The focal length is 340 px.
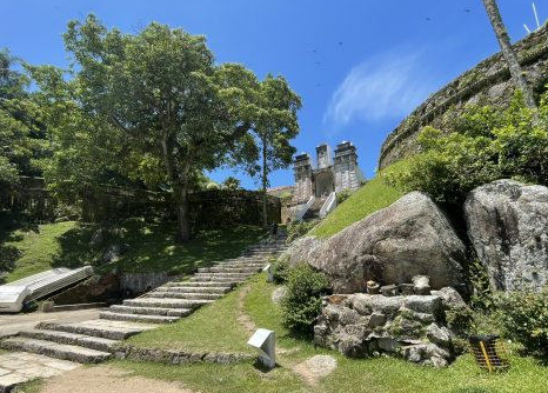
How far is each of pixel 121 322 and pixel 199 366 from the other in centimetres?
405

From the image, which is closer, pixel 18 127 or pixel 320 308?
pixel 320 308

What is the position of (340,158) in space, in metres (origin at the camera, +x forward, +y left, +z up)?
(26.06, -5.13, 2.91)

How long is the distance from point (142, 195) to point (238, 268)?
12.4 m

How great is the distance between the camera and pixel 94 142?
1586 centimetres

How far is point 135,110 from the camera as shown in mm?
15602

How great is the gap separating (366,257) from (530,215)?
2616mm

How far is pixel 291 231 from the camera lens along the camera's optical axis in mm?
14878

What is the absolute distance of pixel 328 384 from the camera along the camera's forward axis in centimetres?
443

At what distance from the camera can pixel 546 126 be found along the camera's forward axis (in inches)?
247

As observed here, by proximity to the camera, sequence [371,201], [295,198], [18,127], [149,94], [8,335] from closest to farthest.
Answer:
[8,335] → [371,201] → [149,94] → [18,127] → [295,198]

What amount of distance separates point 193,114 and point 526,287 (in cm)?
1410

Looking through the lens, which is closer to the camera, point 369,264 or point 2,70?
point 369,264

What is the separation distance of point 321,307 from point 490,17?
1049 cm

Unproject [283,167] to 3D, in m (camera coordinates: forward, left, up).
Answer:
(20.11, -0.59, 1.69)

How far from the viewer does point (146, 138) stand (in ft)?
54.1

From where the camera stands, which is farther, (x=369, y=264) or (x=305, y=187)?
(x=305, y=187)

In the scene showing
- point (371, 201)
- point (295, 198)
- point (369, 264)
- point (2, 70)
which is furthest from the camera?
point (2, 70)

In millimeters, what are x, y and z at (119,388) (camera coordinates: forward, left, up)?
(4791, 2268, -2825)

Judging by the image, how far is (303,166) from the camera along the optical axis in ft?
92.6

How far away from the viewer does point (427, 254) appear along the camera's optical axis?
5.69 meters

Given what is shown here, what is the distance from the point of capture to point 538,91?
10.6m

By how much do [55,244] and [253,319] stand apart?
14.6 meters
